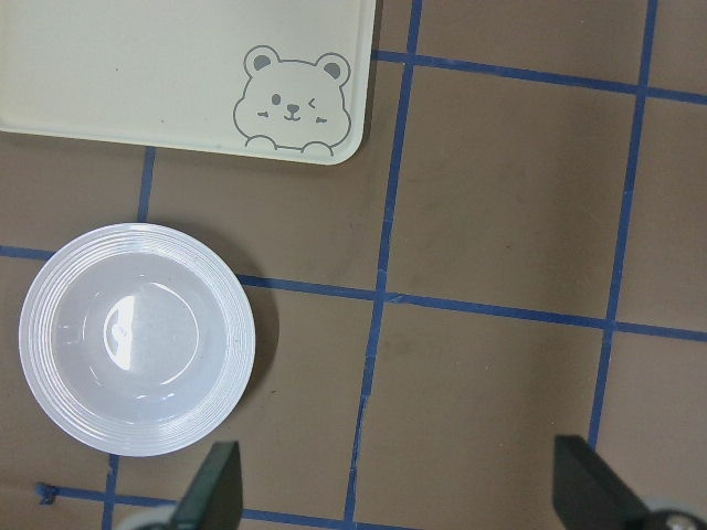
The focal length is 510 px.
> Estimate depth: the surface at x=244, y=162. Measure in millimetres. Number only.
509
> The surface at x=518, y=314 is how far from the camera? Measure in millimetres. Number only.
517
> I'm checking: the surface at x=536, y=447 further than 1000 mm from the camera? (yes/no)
No.
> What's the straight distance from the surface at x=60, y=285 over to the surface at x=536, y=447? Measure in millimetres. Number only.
493
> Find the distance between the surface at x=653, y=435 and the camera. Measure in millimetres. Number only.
523
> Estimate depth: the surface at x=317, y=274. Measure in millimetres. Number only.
513
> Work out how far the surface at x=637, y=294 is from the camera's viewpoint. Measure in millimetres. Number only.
517
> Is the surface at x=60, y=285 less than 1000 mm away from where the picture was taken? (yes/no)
Yes.
